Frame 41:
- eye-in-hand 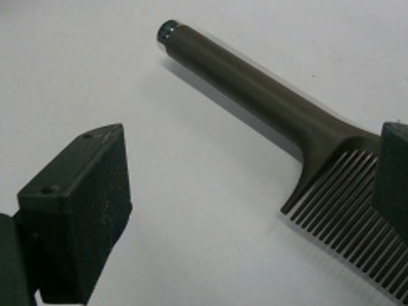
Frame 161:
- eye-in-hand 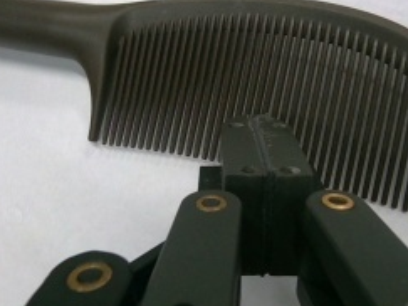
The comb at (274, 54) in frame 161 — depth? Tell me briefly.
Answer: Estimated at 104 mm.
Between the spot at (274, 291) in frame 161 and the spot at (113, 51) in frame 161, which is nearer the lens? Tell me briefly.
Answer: The closer one is the spot at (274, 291) in frame 161.
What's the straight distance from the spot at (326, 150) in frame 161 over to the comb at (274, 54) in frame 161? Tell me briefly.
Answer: About 31 mm, straight-line.
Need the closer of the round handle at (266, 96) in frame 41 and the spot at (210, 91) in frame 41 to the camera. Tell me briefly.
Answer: That's the round handle at (266, 96) in frame 41.
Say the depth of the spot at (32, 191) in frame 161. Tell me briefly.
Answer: Estimated at 125 mm.
